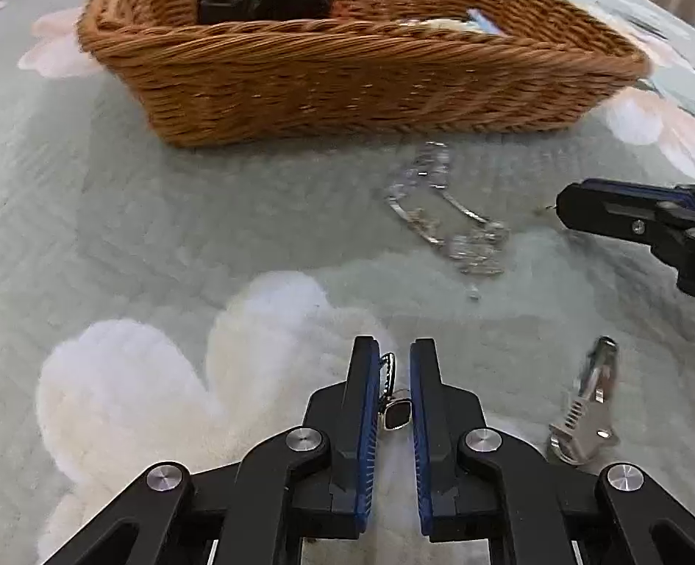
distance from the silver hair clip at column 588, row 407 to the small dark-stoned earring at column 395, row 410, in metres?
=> 0.060 metres.
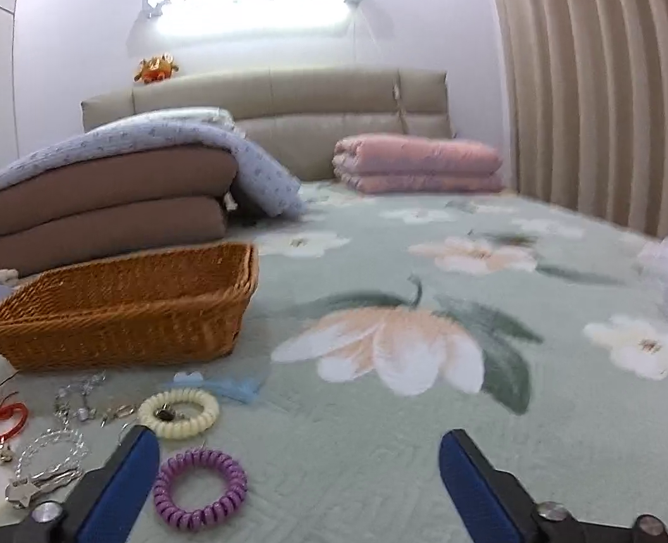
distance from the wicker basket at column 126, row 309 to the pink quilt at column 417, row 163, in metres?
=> 1.278 metres.
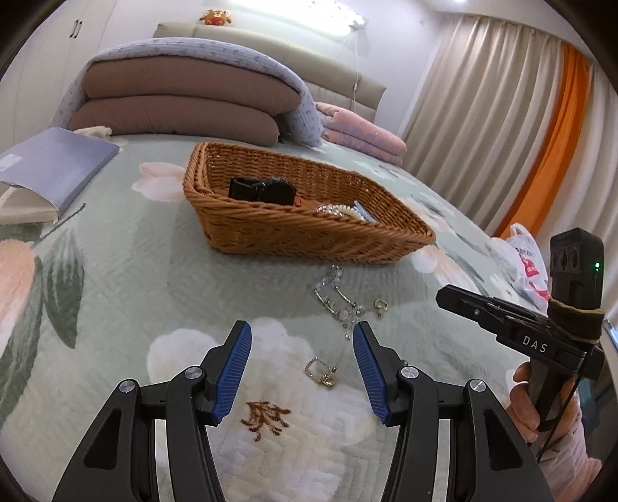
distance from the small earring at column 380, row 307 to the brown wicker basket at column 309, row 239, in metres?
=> 0.098 metres.
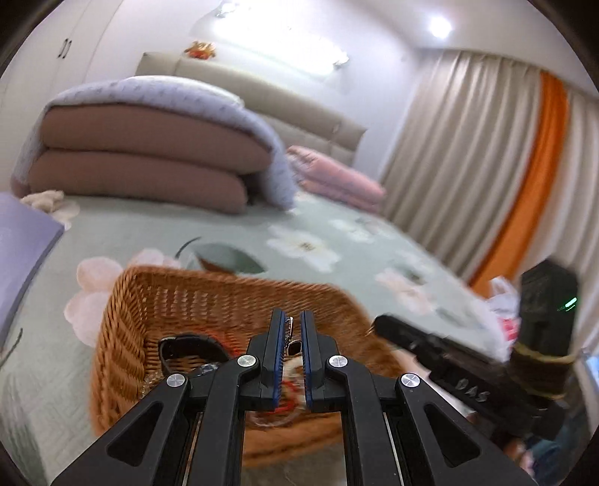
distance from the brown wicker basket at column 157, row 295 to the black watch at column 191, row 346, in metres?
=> 0.069 metres.
